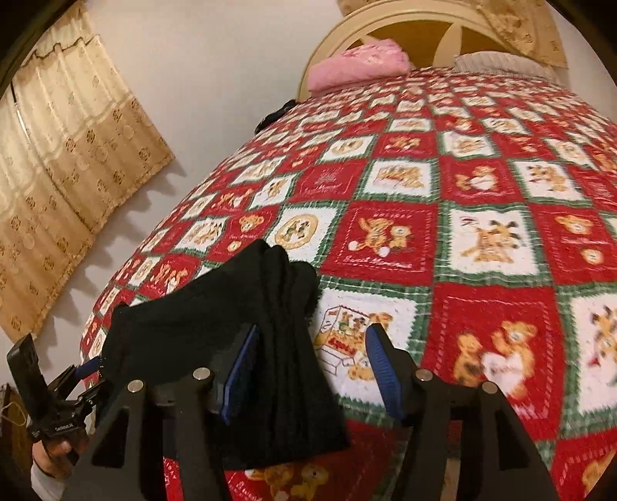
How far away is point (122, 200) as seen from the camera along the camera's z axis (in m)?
0.982

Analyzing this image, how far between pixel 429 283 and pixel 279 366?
0.111 metres

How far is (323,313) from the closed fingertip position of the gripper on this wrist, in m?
0.041

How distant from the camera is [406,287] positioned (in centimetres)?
15.5

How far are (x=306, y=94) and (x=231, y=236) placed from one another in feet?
5.557

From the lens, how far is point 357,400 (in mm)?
118

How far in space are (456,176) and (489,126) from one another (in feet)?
0.648

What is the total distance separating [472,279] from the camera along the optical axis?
5.22 inches

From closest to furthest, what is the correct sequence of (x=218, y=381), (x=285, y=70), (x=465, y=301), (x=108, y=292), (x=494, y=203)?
(x=218, y=381) → (x=465, y=301) → (x=494, y=203) → (x=108, y=292) → (x=285, y=70)

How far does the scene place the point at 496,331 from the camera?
0.102m

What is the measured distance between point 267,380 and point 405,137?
36.7 cm

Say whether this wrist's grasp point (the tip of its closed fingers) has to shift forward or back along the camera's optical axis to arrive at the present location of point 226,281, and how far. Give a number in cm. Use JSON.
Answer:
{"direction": "forward", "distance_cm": 3.1}

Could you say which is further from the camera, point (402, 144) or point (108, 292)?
point (108, 292)

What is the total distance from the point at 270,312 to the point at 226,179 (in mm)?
499

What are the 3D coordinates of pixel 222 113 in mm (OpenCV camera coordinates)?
(-711, -1221, 1529)

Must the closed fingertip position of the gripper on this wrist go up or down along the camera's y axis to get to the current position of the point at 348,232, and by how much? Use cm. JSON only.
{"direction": "up", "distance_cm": 6.6}

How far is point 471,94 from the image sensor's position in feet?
1.279

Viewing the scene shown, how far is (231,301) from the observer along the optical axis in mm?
151

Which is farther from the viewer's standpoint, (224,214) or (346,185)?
(224,214)

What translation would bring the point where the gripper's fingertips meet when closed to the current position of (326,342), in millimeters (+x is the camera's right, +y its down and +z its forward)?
(9, 16, 24)

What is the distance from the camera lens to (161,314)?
0.182 meters

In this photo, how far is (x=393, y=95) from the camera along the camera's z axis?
0.564 metres

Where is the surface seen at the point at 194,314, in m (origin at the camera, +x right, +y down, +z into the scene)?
(-0.089, 0.038, 0.163)

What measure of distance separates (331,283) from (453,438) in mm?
140

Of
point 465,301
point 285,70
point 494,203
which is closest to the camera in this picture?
point 465,301

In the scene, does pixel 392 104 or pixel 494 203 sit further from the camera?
pixel 392 104

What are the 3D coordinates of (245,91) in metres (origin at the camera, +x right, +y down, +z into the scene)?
(-0.576, -1.527, 1.613)
